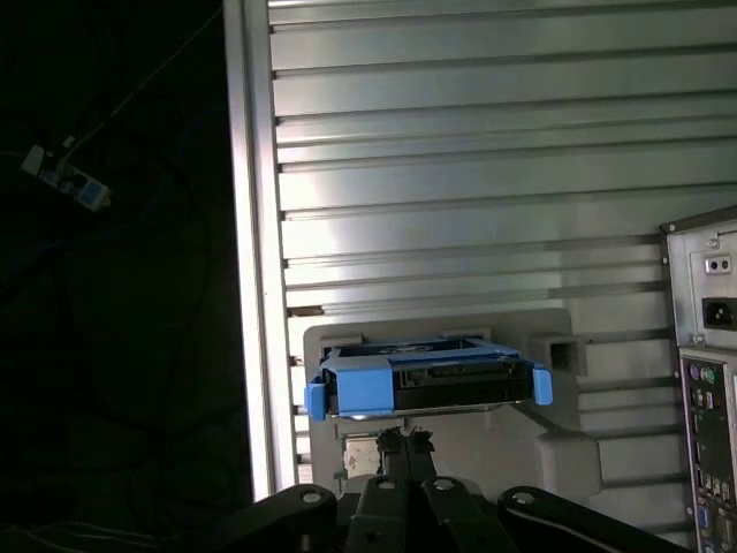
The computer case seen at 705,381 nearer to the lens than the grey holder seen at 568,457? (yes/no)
No

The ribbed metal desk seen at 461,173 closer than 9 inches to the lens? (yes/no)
No

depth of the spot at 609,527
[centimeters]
Roughly 9.6 centimeters.

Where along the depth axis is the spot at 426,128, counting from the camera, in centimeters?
Around 38.3 centimeters.

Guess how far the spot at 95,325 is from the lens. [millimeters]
The spot at 95,325 sits about 1186 millimeters away.

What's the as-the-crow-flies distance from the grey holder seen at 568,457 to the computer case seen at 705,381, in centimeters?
Roughly 18.9 centimeters.

